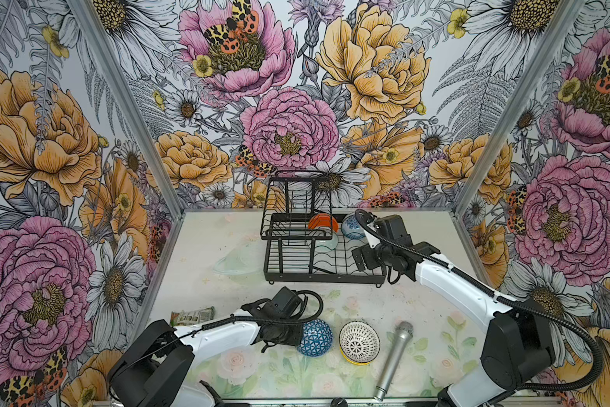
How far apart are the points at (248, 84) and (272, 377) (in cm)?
85.9
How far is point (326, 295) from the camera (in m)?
0.988
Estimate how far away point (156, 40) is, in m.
0.801
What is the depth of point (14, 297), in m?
0.572
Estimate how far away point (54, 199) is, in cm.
65.9
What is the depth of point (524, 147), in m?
0.909
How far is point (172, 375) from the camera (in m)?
0.432
